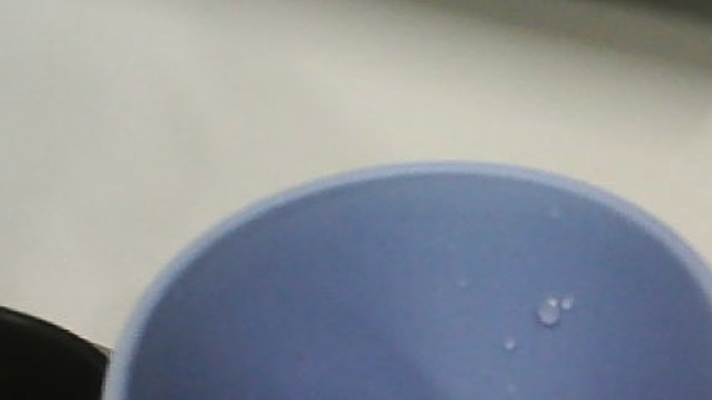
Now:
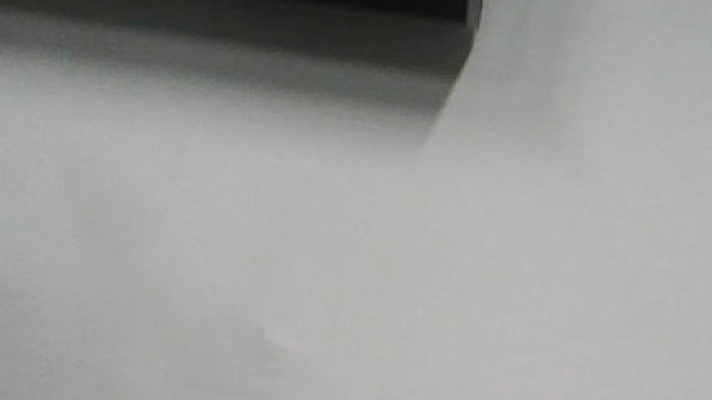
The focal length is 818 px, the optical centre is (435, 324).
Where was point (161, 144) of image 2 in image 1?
[370, 90]
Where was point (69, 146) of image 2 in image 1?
[263, 81]
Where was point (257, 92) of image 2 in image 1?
[496, 35]
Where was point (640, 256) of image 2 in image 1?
out of view
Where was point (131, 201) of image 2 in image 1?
[328, 154]
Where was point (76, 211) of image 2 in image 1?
[265, 159]
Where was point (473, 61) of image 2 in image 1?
out of view
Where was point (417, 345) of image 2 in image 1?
hidden
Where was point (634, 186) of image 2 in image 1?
out of view
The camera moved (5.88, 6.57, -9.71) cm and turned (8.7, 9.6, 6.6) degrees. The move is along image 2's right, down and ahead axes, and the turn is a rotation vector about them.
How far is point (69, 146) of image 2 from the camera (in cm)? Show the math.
Match in image 1: (263, 81)
Lens distortion: small
Without the rotation = (263, 81) rotated by (-8.7, -9.6, -6.6) degrees = (100, 232)
Disparity in y = 232 - 146 = 86 px
Pixels from centre = 232 - 324 = -92 px
Depth = (focal length · move down - pixels from centre · move ahead) / disparity = (818 · 6.57 - (-92) · (-9.71)) / 86 = (5374.26 - 893.32) / 86 = 4480.94 / 86 = 52.1 cm
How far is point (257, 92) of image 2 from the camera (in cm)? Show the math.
Match in image 1: (496, 35)
Lens distortion: small
Without the rotation = (496, 35) rotated by (-8.7, -9.6, -6.6) degrees = (333, 170)
Disparity in y = 170 - 92 = 78 px
Pixels from centre = 170 - 324 = -154 px
Depth = (focal length · move down - pixels from centre · move ahead) / disparity = (818 · 6.57 - (-154) · (-9.71)) / 78 = (5374.26 - 1495.34) / 78 = 3878.92 / 78 = 49.7 cm
